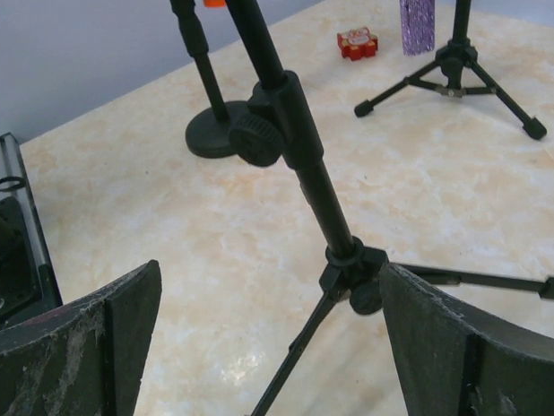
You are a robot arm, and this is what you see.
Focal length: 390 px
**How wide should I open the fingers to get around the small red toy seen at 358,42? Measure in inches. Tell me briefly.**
roughly 2.1 in

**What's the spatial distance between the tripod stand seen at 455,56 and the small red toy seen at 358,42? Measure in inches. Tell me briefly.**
They're about 7.9 in apart.

